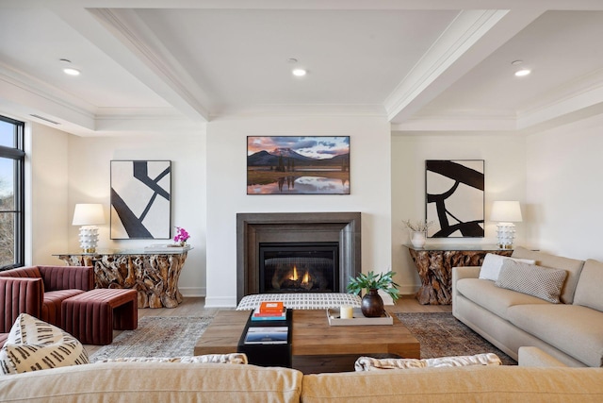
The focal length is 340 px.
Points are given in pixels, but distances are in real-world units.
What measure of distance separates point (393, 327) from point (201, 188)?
3362 mm

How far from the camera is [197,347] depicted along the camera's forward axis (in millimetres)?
2215

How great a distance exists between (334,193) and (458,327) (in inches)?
80.5

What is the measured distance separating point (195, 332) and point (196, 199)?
2.02m

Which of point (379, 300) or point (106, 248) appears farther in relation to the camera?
point (106, 248)

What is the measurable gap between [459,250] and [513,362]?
175cm

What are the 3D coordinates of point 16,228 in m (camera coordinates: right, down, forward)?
(-3.43, 0.33, 4.12)

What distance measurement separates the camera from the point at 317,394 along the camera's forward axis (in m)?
0.93

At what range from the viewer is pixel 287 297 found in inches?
136

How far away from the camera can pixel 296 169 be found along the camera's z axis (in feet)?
14.4

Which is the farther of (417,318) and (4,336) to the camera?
(417,318)

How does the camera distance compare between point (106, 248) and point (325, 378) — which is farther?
point (106, 248)

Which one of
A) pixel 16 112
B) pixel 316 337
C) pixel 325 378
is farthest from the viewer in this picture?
pixel 16 112

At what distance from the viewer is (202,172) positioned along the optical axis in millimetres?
4938

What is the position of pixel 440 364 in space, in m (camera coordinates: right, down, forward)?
(0.51, 0.60, 1.25)

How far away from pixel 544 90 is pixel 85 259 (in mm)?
5671

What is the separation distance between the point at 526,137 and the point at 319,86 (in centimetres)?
342

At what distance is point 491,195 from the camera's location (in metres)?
5.01

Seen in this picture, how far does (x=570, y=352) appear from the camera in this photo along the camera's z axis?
229cm

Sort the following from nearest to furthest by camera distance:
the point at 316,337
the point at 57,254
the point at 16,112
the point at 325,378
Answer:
the point at 325,378, the point at 316,337, the point at 16,112, the point at 57,254

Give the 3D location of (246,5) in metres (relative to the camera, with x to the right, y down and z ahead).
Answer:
(-0.28, -1.01, 1.76)

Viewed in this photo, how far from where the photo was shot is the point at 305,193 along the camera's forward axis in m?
4.37

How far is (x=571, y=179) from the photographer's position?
13.9ft
